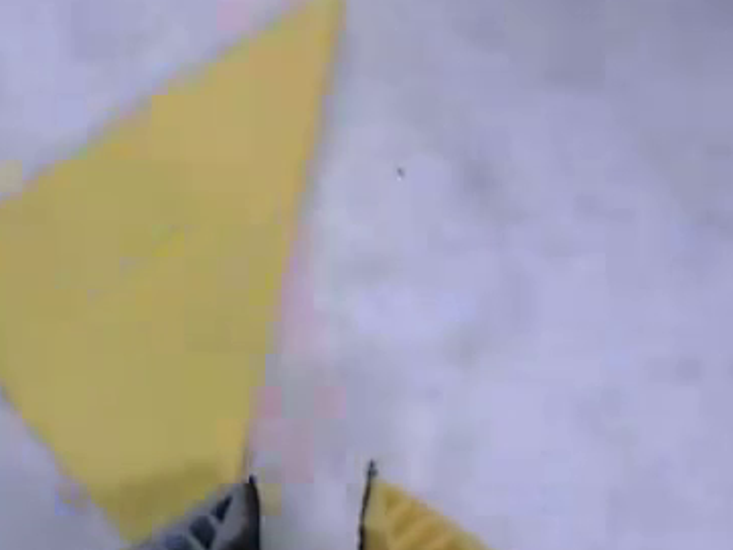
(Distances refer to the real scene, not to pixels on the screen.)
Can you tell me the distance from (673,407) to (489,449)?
27mm

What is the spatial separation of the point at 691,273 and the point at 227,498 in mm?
69

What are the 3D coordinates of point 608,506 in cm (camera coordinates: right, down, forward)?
(3.7, 3.5, 13.9)

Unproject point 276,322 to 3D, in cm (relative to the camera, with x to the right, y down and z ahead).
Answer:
(-1.3, 0.7, 12.9)

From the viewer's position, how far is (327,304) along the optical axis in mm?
128

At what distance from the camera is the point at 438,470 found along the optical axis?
13.7cm

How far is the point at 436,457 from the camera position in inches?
5.37

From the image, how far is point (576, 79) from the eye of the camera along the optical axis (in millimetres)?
119

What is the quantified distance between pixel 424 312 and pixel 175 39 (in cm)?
4.9

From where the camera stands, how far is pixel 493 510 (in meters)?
0.14

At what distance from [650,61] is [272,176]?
0.05m

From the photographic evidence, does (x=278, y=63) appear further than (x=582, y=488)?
No

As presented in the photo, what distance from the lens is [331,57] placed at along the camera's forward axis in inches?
4.62

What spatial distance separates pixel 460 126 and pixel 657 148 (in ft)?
0.08

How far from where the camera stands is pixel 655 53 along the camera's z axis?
4.65 inches

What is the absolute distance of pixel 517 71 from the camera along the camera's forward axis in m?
0.12

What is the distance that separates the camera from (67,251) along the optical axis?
12.5cm

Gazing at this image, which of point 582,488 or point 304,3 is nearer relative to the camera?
point 304,3

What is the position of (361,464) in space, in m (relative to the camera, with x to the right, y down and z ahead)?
(-0.001, 0.029, 0.137)

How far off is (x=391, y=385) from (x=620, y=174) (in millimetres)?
42
